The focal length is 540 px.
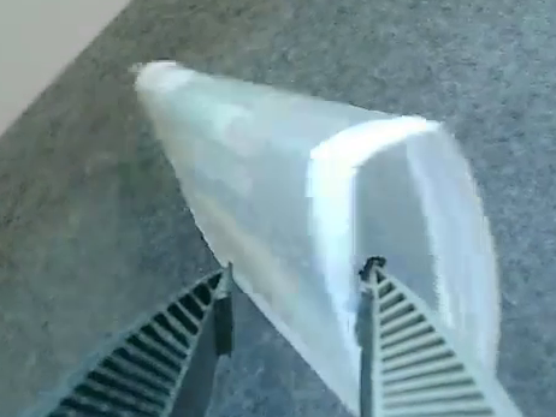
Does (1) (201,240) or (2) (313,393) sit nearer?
(2) (313,393)

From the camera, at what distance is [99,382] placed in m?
0.093

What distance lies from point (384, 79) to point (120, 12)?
239 millimetres

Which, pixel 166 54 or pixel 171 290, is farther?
pixel 166 54

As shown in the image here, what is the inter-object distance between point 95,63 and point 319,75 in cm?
19.4

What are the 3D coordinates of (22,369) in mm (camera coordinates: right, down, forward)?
(-171, 108, 359)

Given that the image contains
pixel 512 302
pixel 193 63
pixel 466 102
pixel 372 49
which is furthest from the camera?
pixel 193 63

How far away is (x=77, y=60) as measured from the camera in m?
0.446

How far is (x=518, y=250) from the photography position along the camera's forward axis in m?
0.292

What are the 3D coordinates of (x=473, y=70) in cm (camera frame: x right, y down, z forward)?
(11.9, -8.4, 33.5)

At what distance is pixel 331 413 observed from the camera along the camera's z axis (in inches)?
11.46

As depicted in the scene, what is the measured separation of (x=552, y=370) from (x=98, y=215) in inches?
11.56

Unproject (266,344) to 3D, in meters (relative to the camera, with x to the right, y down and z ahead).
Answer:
(-0.007, 0.078, 0.314)

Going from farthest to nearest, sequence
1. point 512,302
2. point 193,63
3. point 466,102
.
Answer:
1. point 193,63
2. point 466,102
3. point 512,302

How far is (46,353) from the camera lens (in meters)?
0.357

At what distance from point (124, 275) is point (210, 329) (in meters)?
0.258

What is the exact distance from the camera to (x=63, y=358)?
1.154 ft

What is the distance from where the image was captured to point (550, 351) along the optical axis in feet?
0.894

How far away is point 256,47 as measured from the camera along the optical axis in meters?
0.393

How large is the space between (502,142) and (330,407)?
0.176m

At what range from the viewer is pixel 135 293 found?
1.155ft

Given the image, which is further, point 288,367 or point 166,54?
point 166,54

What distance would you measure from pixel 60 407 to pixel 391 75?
31.0 centimetres
